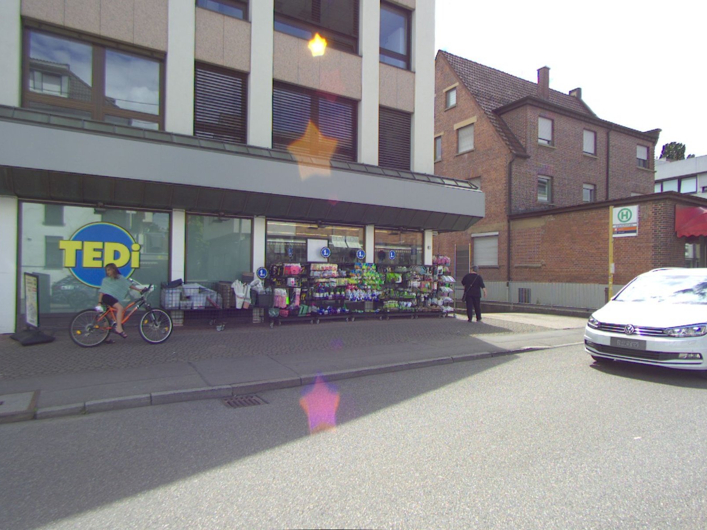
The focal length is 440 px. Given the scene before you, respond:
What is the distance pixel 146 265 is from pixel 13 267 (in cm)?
234

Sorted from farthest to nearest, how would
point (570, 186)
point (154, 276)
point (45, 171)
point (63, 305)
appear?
point (570, 186)
point (154, 276)
point (63, 305)
point (45, 171)

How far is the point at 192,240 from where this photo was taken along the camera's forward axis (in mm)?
9793

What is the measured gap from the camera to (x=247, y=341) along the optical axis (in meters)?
8.24

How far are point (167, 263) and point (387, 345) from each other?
516 cm

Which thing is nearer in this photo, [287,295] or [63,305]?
[63,305]

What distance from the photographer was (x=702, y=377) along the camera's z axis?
657 centimetres

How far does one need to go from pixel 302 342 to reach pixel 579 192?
80.4ft

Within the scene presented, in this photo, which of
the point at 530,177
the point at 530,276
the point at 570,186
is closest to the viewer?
the point at 530,276

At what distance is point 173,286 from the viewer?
9157 millimetres

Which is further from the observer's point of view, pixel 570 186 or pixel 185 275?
pixel 570 186

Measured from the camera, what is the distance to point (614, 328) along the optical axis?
24.4 ft

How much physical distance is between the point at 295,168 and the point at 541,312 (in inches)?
388

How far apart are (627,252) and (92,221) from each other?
59.1 ft

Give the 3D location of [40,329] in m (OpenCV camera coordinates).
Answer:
(-6.03, 1.19, 8.10)

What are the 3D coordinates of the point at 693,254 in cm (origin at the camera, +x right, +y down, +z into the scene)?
(1401, -41, 1864)

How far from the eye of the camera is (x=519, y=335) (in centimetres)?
1029

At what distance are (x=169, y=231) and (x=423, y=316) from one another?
7.04 meters

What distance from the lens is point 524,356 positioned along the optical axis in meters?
8.06

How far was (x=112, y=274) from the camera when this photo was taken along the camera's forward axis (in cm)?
758

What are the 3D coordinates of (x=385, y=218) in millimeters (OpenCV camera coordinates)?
(854, -1200, 11868)

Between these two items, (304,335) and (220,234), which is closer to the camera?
(304,335)

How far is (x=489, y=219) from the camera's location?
75.3 ft
